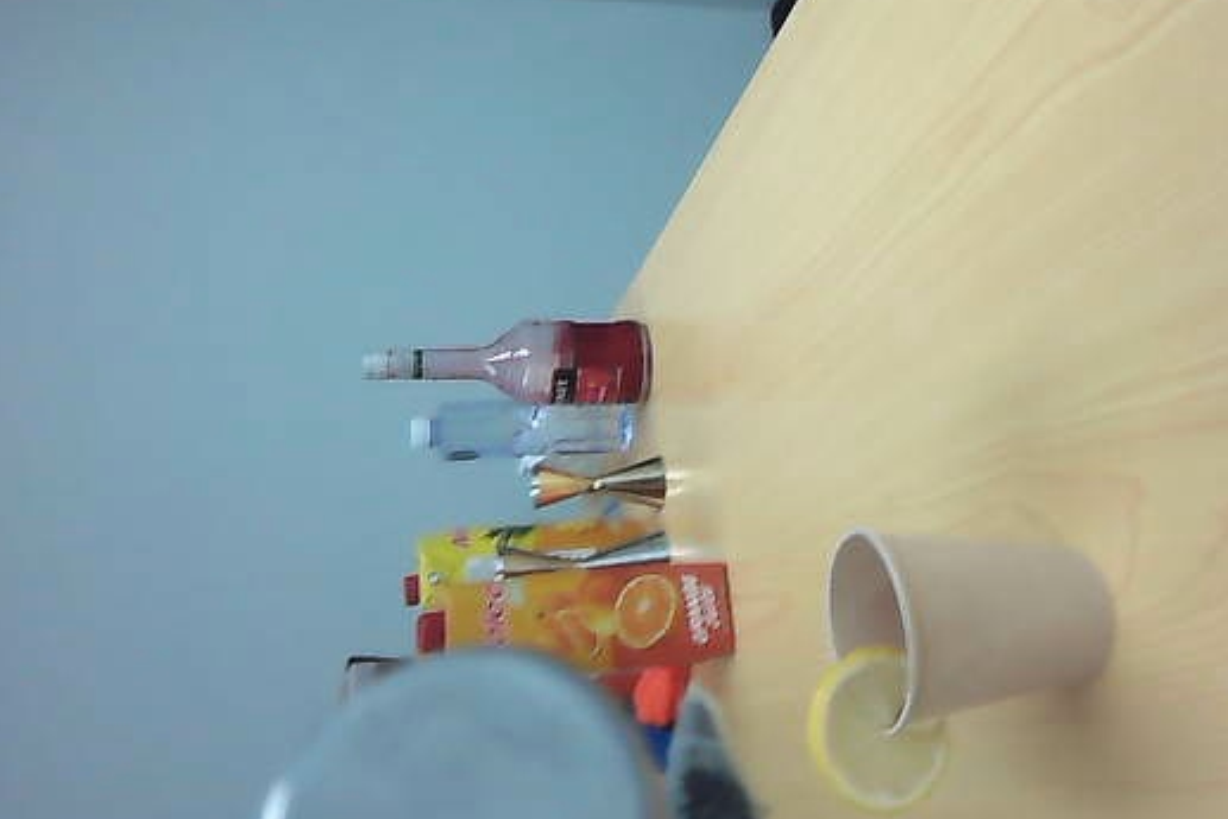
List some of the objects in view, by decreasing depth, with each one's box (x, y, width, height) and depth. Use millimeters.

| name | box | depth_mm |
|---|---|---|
| clear plastic bottle | [409, 401, 225, 60] | 1167 |
| clear plastic bottle | [363, 320, 288, 86] | 1088 |
| orange juice carton | [416, 518, 254, 92] | 1077 |
| metal jigger | [530, 456, 137, 52] | 1072 |
| metal jigger | [499, 532, 173, 45] | 1064 |
| orange juice carton | [442, 563, 292, 111] | 837 |
| lemon slice | [808, 648, 140, 164] | 412 |
| white paper cup | [827, 529, 287, 202] | 400 |

